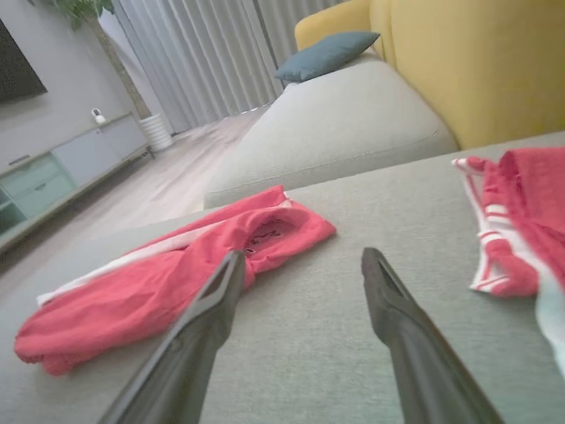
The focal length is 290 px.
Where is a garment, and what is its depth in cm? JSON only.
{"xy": [158, 282], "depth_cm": 23.3}
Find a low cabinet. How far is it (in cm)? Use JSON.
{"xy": [39, 176], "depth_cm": 193.3}
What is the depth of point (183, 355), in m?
0.068
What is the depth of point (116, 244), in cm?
46.4
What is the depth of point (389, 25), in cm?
132.2
